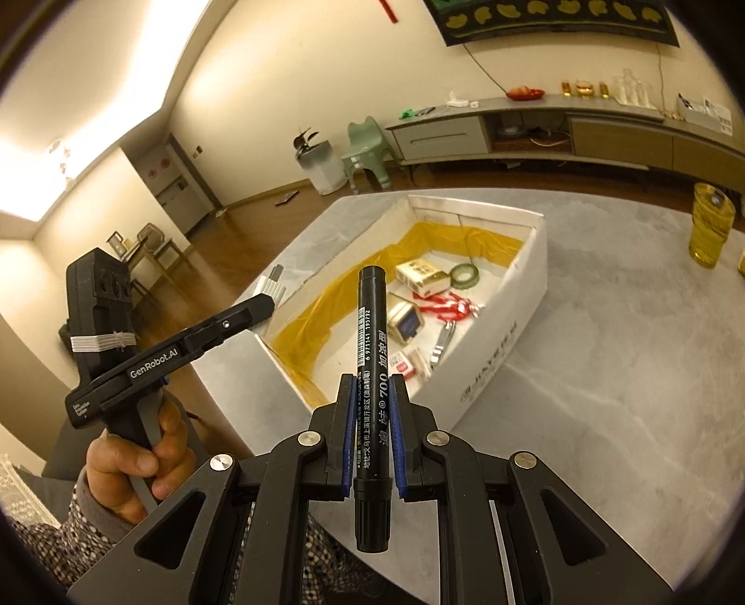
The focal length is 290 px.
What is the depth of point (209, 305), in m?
2.04
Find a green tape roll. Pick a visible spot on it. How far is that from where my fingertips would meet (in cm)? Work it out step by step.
Where the fingertips would meet: pixel (371, 387), depth ≈ 12.9 cm
Green tape roll: pixel (464, 276), depth ≈ 42.5 cm
Ahead = object depth - fingertip depth = 42.5 - 12.9 = 29.6 cm
Right of the fingertips ≈ 14.6 cm
Down from the fingertips ≈ -8.5 cm
Total distance = sqrt(ahead^2 + right^2 + down^2) = sqrt(29.6^2 + 14.6^2 + (-8.5)^2) = 34.1 cm
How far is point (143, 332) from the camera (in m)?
2.63
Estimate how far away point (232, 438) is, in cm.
105.6
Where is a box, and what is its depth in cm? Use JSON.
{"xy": [311, 330], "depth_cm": 39.7}
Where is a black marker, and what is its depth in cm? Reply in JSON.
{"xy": [373, 484], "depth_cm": 9.7}
